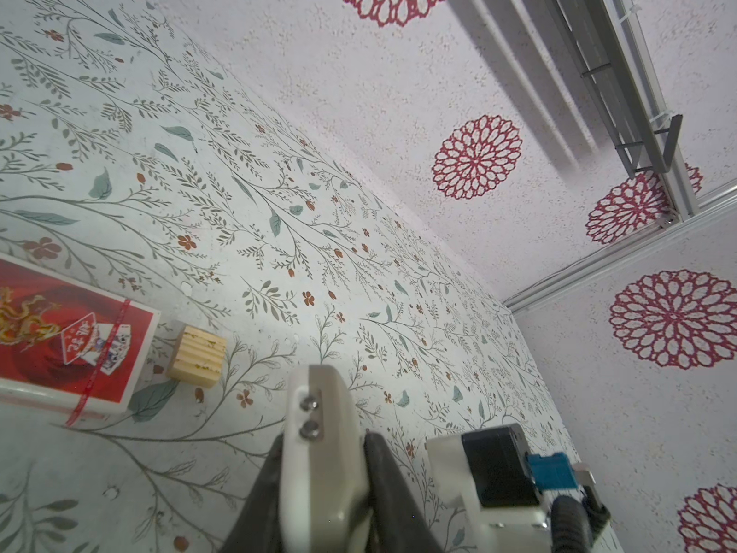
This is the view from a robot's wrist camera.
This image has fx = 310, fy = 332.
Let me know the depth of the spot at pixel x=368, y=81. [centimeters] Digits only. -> 52.8
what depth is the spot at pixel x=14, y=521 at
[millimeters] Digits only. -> 111
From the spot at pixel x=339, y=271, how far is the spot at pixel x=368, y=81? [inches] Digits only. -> 13.3
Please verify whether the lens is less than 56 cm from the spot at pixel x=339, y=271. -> yes
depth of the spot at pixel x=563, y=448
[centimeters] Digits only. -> 65.7
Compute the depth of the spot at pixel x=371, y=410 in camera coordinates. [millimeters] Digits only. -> 306
